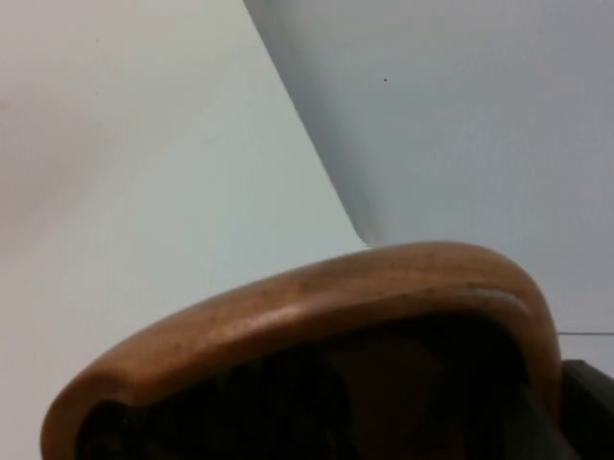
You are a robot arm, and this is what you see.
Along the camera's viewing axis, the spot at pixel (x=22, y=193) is 337 mm out.
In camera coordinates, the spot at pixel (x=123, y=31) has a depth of 398 mm.
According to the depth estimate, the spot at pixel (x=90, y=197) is 369 mm from the camera.
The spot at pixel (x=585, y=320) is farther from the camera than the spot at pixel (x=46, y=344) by 205 mm.
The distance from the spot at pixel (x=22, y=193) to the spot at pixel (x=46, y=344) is 88 mm.
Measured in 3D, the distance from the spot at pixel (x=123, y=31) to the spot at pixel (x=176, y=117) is 65 mm.
